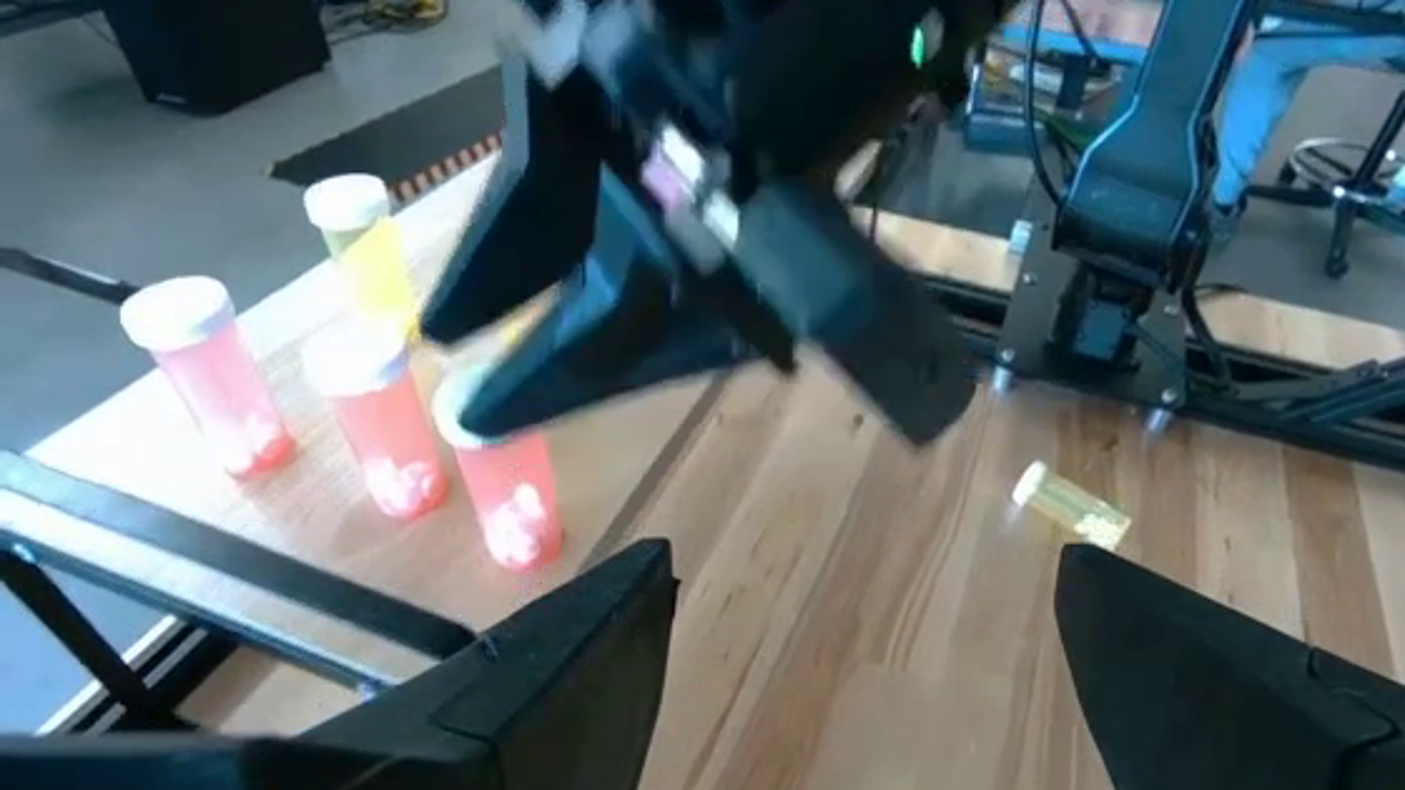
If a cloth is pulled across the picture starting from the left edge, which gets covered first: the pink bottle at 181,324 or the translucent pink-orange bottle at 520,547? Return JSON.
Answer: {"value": "the pink bottle"}
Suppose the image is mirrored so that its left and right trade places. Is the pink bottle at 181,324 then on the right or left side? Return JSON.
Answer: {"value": "right"}
